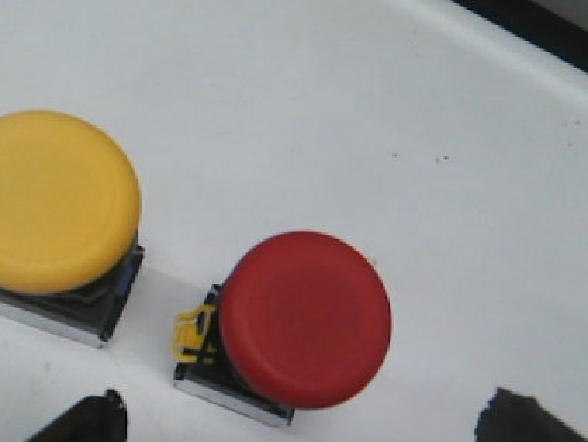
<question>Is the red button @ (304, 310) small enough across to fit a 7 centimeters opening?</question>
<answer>Yes.</answer>
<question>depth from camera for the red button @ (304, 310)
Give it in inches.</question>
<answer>5.8</answer>
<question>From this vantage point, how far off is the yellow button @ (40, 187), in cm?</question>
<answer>13.9</answer>
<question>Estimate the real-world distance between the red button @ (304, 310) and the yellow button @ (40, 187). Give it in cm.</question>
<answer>5.9</answer>
